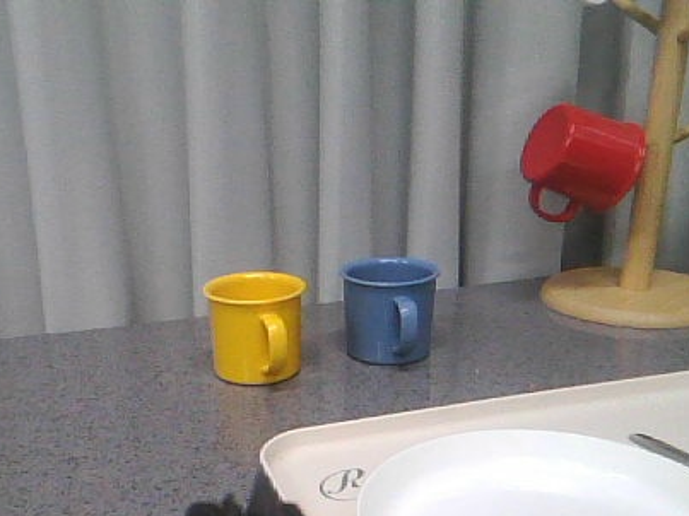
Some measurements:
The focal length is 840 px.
### I'm curious how wide the red mug located at column 582, row 154 is.
roughly 9.6 cm

